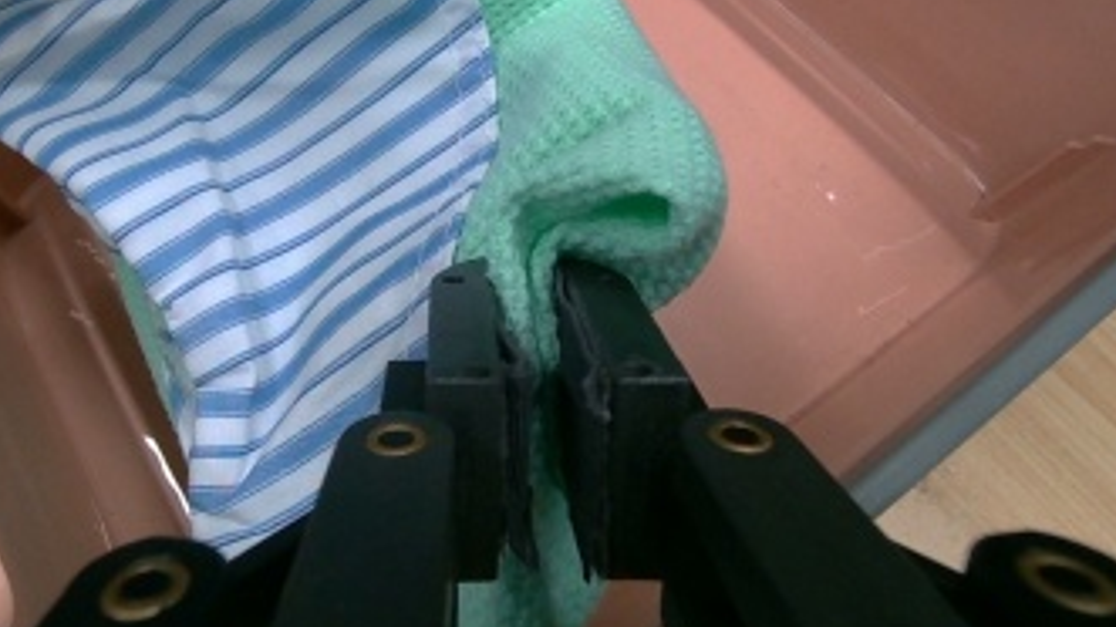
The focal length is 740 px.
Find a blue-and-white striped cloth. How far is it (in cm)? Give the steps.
Pixel: (224, 52)
Endpoints: (121, 248), (486, 37)
Apparent size = √((486 - 121)² + (248 - 37)²) = 422 px
True size ≈ 6.6 cm
Distance from the camera = focal length · true size / apparent size = 740 · 6.6 / 422 = 11.6 cm
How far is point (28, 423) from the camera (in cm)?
17.0
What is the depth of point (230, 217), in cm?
12.4
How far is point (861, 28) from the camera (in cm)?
22.4
